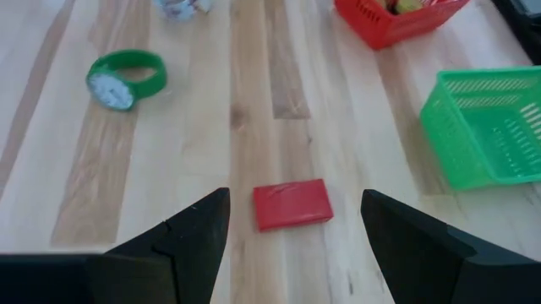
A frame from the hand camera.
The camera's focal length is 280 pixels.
Prompt: Hey, is the green wristwatch off to the right of your fingertips?
Response: no

Prompt: In the picture, would the small red block at <292, 203> be moved right or left to get to the green wristwatch?
Response: left

Prompt: i'm wondering: would 0.057 meters forward take the fingertips past the small red block at <292, 203>?
Response: no

Prompt: For the green wristwatch to reach the small red block at <292, 203>, which vertical direction in the image does it need to move?
Response: down

